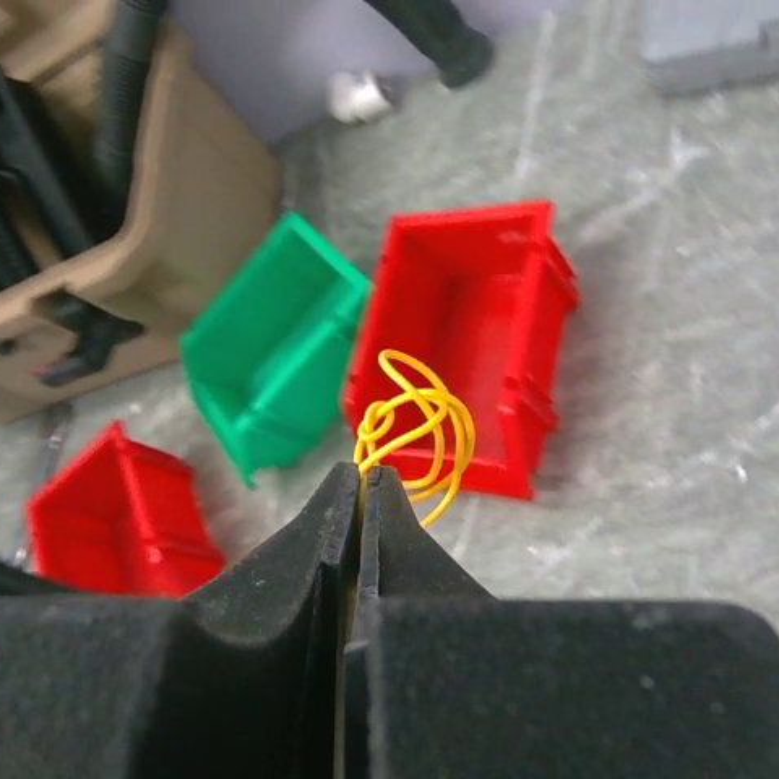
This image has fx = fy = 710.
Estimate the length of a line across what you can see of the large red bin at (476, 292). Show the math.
Real size ≈ 12.9 cm
Edges: (364, 321), (556, 354)
Size in pixels = √((556 - 364)² + (354 - 321)²) = 195 px
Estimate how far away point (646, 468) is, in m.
0.425
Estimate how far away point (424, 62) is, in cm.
65.3
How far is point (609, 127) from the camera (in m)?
0.529
